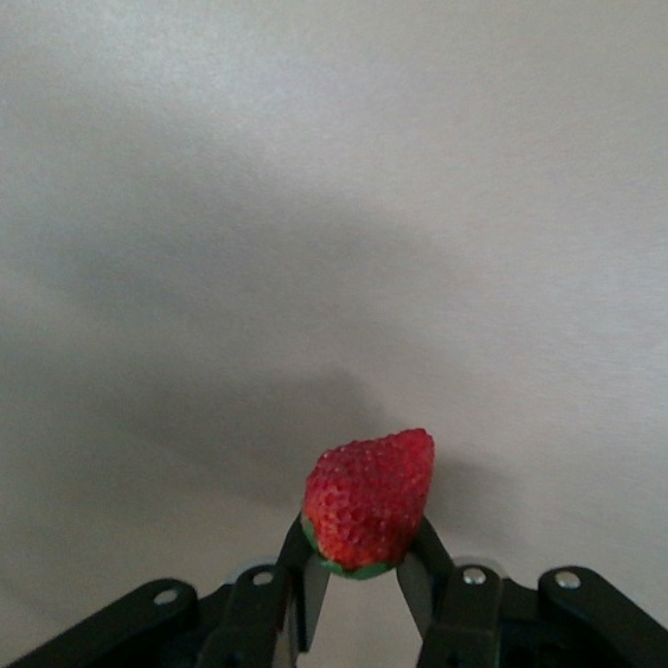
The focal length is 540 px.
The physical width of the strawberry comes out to 3.1 cm.
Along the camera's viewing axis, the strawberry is 12.6 cm out.
